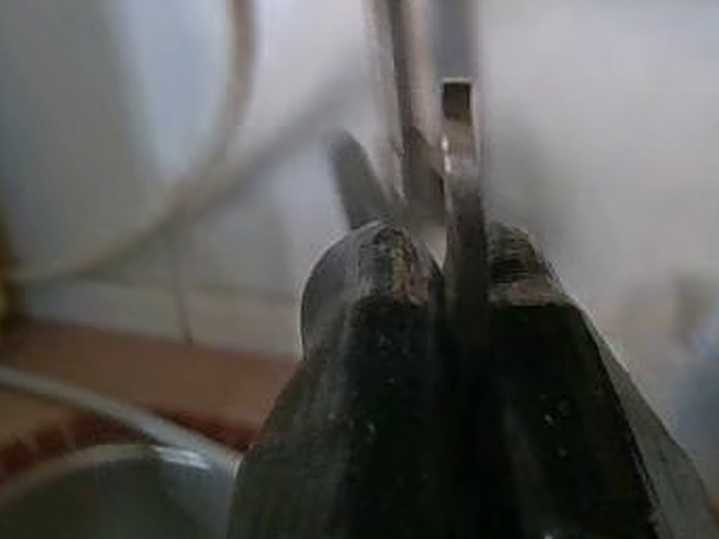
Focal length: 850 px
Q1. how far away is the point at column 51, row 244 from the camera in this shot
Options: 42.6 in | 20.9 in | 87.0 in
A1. 20.9 in

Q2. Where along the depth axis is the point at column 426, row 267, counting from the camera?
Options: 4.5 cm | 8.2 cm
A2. 8.2 cm

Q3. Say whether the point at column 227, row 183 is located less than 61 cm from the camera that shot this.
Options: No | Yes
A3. Yes

